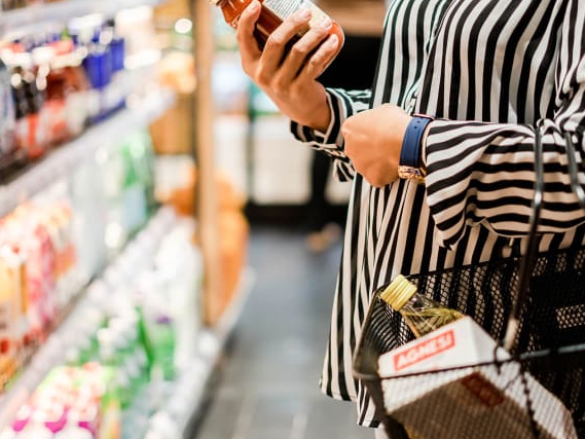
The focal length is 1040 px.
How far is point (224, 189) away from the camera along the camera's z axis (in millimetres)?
4512

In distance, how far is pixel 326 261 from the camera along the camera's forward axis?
5.51 m

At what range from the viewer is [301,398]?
3.93 metres

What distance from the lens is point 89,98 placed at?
9.56 feet

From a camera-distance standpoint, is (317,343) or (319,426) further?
(317,343)

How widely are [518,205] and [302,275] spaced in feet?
13.4

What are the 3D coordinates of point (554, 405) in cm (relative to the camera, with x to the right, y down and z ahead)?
(28, 20, 111)

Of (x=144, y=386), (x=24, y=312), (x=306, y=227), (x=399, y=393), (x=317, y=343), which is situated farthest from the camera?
(x=306, y=227)

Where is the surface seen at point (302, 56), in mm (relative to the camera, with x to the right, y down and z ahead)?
(14, -224, 1425)

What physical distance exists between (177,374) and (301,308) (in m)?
1.19

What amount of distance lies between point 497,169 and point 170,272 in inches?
102

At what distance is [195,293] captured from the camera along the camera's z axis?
13.5ft

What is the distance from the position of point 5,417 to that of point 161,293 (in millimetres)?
1614

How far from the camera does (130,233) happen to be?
3496mm

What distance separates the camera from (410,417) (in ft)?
3.53

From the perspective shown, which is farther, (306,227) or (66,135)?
(306,227)

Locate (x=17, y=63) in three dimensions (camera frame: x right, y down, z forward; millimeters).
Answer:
(-663, -377, 2497)

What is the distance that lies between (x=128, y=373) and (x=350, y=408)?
986 mm

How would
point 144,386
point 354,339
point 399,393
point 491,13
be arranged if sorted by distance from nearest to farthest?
point 399,393 → point 491,13 → point 354,339 → point 144,386

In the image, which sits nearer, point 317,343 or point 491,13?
point 491,13

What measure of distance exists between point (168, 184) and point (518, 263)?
2.96 meters

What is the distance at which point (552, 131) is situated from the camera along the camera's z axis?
119 cm

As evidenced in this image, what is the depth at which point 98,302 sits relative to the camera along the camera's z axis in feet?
9.04
